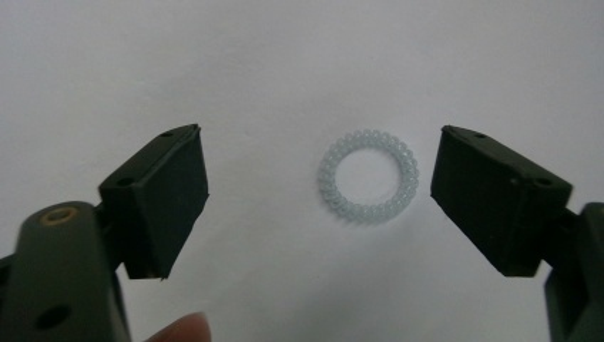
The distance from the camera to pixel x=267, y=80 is 180 mm.
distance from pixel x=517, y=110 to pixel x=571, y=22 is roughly 69 mm
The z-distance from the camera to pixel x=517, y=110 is 183 mm.
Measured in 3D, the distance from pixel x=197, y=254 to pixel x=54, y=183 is 87 mm.
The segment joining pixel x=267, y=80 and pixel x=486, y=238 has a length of 139 mm.
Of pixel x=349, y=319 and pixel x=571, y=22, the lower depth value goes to pixel x=349, y=319.
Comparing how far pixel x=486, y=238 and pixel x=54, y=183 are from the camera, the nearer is pixel x=486, y=238.
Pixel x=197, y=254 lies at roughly 163 mm from the camera.
